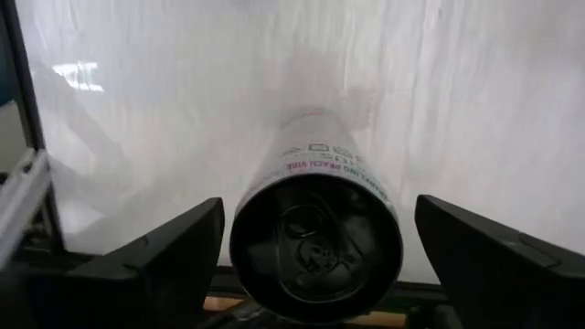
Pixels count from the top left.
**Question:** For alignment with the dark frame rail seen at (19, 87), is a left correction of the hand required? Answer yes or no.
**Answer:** yes

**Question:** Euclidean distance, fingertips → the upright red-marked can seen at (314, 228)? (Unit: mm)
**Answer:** 15 mm away.

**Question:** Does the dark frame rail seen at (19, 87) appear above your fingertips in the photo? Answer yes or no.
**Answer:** Yes.

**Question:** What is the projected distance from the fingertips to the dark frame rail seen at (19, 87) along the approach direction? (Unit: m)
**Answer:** Still 0.154 m.

